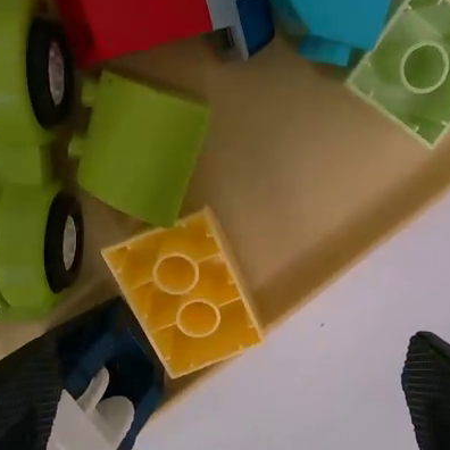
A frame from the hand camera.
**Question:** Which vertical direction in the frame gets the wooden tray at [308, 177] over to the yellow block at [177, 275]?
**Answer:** Down

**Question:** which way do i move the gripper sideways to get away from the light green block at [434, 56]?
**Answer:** Left

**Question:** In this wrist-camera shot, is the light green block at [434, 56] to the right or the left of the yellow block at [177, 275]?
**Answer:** Right

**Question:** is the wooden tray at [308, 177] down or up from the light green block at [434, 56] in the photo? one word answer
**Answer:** Down

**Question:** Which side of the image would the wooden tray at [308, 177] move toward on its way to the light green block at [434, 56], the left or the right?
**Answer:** Right

